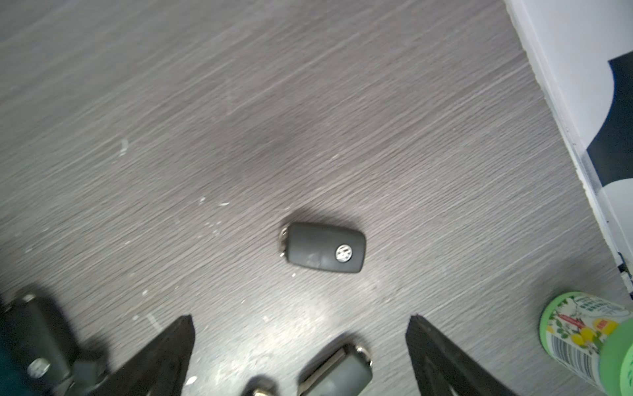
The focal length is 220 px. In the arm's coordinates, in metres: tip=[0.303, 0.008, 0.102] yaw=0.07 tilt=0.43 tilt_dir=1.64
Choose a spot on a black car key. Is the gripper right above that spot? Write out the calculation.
Black car key: at (319, 246)
Spot straight below the gripper: (309, 264)
Offset right in the image ~ 0.008 m
Offset up in the image ~ 0.013 m
Image right, in the arm's axes = (cos(yaw), sin(yaw)) = (cos(0.07), sin(0.07)) = (0.998, 0.070)
Image up, in the arm's axes = (-sin(yaw), cos(yaw)) = (-0.070, 0.998)
Move = offset right * image right + offset up * image up = 0.008 * (0.998, 0.070) + 0.013 * (-0.070, 0.998) = (0.007, 0.014) m
Target = tip + move = (0.303, 0.008) + (0.007, 0.014) = (0.310, 0.022) m
Distance to move = sqrt(0.007**2 + 0.014**2) = 0.016 m
Lined up (within 0.02 m)? 0.016 < 0.02, so yes
